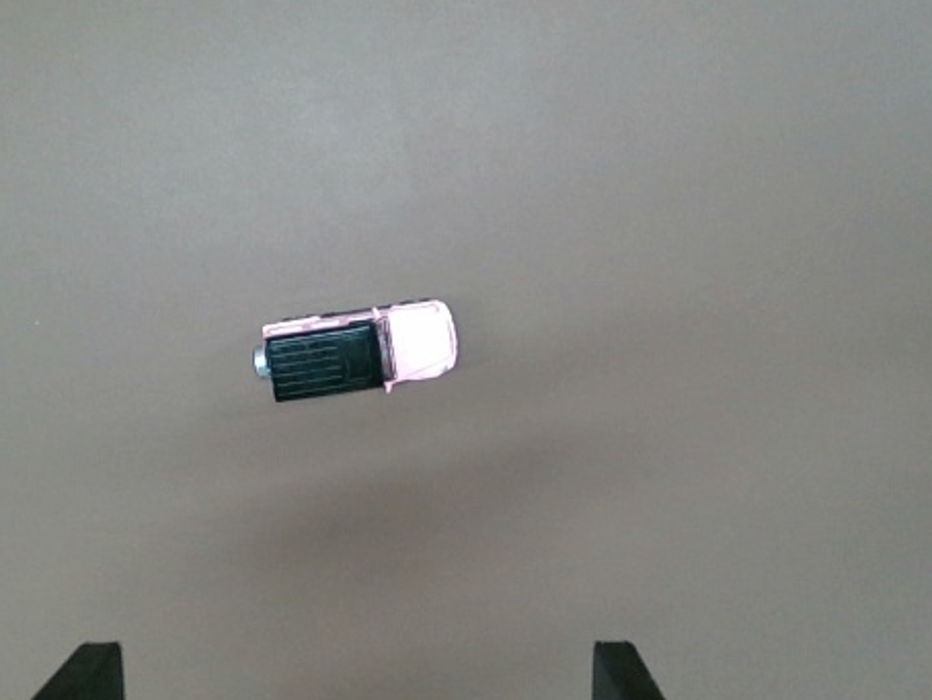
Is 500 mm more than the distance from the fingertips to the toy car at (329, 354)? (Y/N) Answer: Y
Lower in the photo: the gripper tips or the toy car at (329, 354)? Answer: the gripper tips
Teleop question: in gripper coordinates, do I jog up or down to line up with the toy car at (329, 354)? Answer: up
